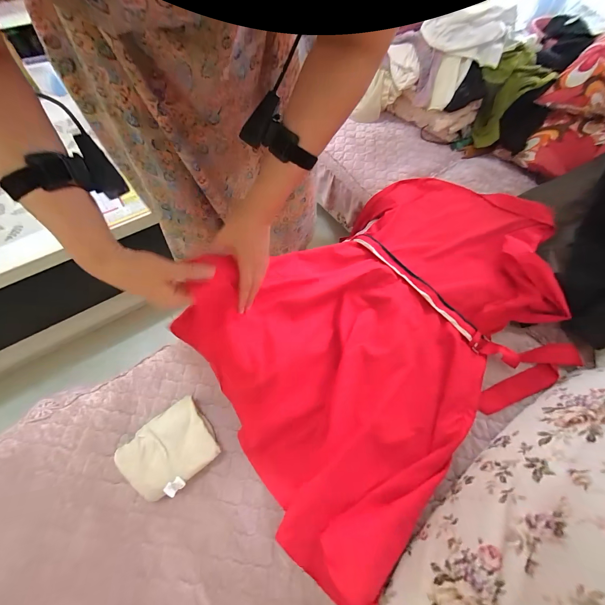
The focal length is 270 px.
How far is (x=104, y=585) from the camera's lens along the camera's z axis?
412 millimetres

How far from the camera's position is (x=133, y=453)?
1.467 feet

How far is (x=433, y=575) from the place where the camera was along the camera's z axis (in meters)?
0.360

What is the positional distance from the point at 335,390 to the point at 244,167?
0.492m

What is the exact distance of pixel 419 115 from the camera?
98.7 centimetres

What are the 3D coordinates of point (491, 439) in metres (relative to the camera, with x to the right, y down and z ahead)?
(0.354, 0.257, 0.512)

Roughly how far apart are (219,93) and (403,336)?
0.543 m

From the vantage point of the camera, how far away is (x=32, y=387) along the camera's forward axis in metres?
1.019

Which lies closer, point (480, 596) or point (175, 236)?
point (480, 596)

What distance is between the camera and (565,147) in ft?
2.646

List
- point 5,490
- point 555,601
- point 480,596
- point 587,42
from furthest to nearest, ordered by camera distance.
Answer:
1. point 587,42
2. point 5,490
3. point 480,596
4. point 555,601

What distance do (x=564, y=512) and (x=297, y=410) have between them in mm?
356

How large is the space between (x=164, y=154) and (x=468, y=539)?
0.730m

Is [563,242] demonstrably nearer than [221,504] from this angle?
No

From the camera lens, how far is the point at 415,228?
0.781 meters

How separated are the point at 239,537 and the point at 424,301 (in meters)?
0.579

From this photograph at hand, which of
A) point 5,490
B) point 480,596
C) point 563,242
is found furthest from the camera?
point 563,242

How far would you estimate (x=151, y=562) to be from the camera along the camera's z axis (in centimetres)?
42.8

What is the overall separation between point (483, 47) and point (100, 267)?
1.199 meters

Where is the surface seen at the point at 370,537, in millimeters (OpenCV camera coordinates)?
(97, 336, 389)

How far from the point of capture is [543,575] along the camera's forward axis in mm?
287

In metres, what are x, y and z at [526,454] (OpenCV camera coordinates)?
(0.345, 0.235, 0.421)
